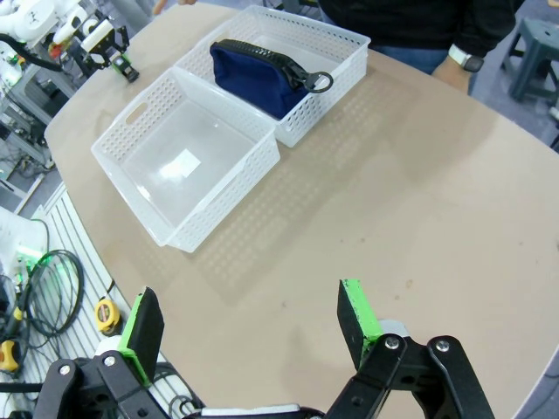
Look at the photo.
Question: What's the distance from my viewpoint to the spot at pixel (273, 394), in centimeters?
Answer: 34.7 cm.

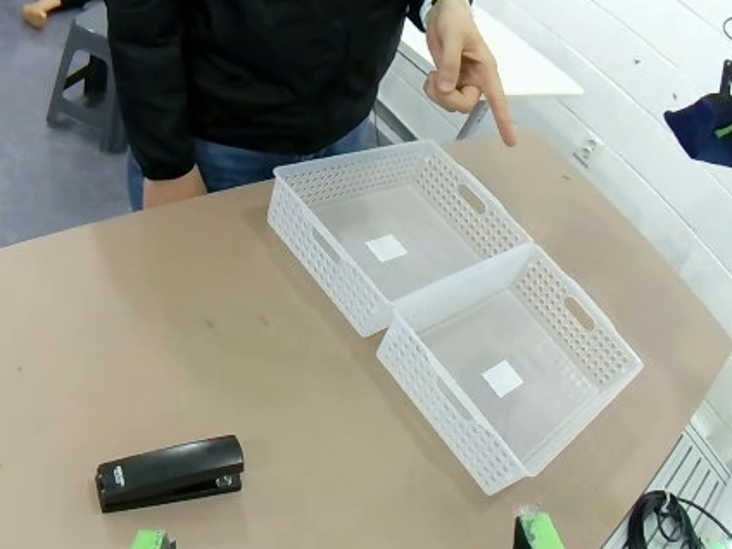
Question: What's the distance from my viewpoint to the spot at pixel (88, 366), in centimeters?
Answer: 51.2 cm.

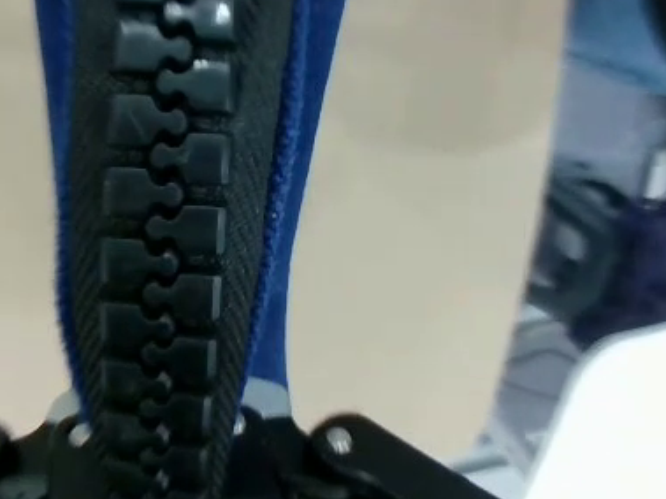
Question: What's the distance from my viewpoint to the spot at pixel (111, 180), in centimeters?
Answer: 6.2 cm.

